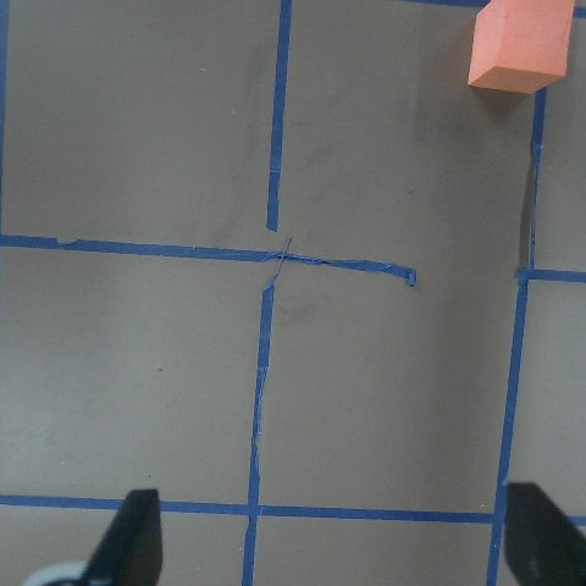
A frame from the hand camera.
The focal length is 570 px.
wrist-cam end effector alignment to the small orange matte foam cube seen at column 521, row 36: Right: 17 cm, up: 23 cm
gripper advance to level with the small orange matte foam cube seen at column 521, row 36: 32 cm
